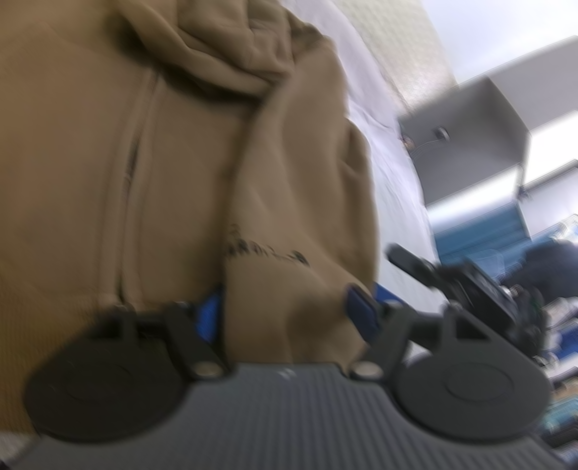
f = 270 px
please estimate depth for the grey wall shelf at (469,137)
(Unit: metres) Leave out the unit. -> 1.559
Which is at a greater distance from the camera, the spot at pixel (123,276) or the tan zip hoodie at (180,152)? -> tan zip hoodie at (180,152)
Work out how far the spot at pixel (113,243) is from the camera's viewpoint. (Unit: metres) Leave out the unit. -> 0.129
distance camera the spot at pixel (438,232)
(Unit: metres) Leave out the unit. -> 2.249
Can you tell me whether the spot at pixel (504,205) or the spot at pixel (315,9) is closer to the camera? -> spot at pixel (315,9)
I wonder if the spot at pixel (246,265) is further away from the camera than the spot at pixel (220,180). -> Nope
